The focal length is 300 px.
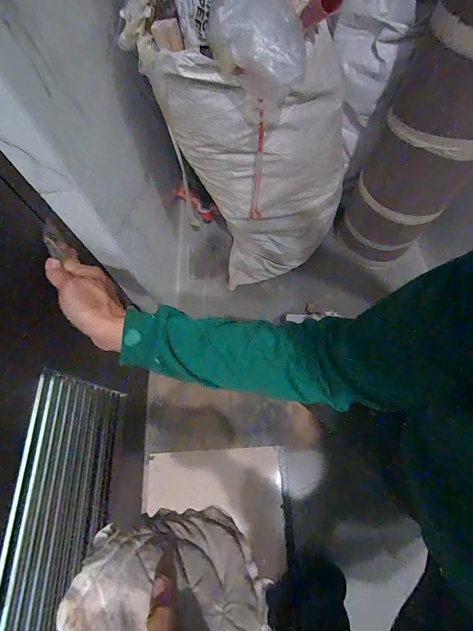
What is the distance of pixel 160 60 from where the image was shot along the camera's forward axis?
37.2 cm

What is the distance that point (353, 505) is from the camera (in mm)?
691

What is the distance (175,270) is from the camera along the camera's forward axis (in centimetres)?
88.7

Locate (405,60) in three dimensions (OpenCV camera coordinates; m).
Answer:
(0.336, -0.509, 0.534)

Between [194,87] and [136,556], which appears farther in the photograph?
[194,87]

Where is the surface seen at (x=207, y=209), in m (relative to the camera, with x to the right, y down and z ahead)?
(-0.091, -0.345, 0.928)

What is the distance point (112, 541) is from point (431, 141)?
2.391 ft

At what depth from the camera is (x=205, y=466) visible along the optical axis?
2.447 feet

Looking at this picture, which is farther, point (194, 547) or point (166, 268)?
point (166, 268)

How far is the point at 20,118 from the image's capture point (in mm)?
257

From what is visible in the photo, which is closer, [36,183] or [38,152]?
[38,152]

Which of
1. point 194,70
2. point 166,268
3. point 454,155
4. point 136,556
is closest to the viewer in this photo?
point 136,556

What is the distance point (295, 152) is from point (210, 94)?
8.29 inches

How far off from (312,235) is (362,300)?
273mm

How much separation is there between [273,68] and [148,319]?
1.072 ft

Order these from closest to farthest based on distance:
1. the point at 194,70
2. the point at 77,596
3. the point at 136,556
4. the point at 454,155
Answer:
the point at 77,596
the point at 136,556
the point at 194,70
the point at 454,155

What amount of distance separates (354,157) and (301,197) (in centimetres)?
27.2

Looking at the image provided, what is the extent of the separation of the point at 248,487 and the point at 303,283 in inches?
21.53

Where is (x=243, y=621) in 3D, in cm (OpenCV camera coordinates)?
(0.6, 26.0, 30.1)

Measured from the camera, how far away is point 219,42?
1.069ft

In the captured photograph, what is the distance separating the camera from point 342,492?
701 millimetres

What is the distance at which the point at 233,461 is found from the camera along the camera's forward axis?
0.748 meters

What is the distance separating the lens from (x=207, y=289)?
91.2 cm
